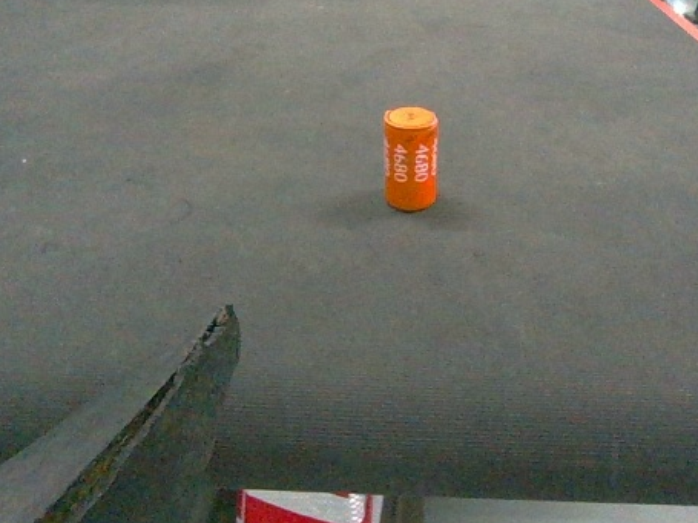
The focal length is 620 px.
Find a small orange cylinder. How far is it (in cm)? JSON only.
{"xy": [410, 128], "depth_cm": 50.1}
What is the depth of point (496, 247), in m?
0.492
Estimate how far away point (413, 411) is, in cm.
36.4
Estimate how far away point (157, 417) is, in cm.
7.8
